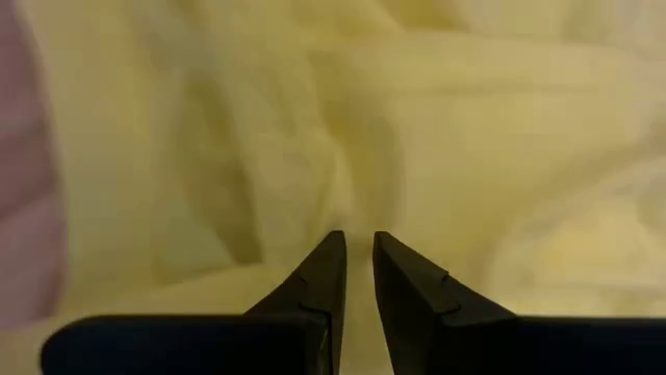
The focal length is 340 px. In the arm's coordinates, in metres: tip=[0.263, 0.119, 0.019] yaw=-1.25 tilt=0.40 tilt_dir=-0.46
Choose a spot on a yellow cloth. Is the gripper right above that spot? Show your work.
Yellow cloth: pixel (272, 121)
Going straight down, the gripper lands at: (355, 242)
Gap right in the picture ≈ -0.028 m
Gap up in the picture ≈ 0.042 m
Picture right, in the arm's axes = (cos(yaw), sin(yaw)) = (cos(-1.25), sin(-1.25)) = (0.315, -0.949)
Picture up, in the arm's axes = (-sin(yaw), cos(yaw)) = (0.949, 0.315)
Move = gap right × picture right + gap up × picture up = -0.028 × (0.315, -0.949) + 0.042 × (0.949, 0.315) = (0.031, 0.040) m
Goal = tip + move = (0.263, 0.119) + (0.031, 0.040) = (0.294, 0.159) m
Length of the move = √(0.031² + 0.040²) = 0.051 m
Lined up (within 0.02 m)? 0.051 ≥ 0.02, so no
